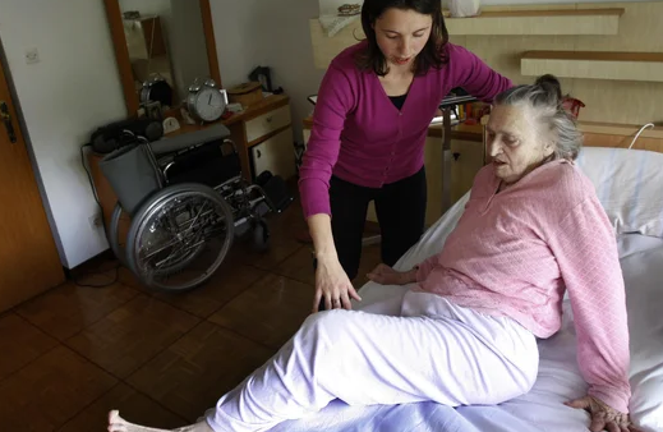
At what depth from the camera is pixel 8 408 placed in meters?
2.23

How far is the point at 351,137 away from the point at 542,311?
2.27ft

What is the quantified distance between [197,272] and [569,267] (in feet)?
6.88

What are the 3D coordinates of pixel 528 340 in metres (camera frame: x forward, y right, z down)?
(1.30, 0.43, 0.27)

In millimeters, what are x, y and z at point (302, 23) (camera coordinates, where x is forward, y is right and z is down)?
(3693, -179, -1181)

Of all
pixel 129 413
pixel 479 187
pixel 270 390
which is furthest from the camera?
pixel 129 413

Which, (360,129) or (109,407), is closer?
(360,129)

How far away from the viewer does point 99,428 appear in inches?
82.5

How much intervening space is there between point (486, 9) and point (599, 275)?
5.48ft

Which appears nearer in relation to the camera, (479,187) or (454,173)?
(479,187)

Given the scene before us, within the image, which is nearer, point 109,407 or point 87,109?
point 109,407

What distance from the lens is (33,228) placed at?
2889mm

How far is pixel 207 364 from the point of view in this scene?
2.34 metres

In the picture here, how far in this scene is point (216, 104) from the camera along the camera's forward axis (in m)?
3.30

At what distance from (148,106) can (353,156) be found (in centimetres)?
185

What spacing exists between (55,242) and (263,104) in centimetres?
140

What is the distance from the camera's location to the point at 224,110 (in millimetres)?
3368

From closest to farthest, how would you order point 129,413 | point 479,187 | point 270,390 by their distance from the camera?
point 270,390
point 479,187
point 129,413

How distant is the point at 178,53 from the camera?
3.35 meters

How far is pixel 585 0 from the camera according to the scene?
7.66ft

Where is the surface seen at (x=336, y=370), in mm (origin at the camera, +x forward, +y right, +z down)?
(1188, 11, 302)

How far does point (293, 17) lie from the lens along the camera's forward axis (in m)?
3.72

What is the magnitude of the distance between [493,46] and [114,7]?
1819mm
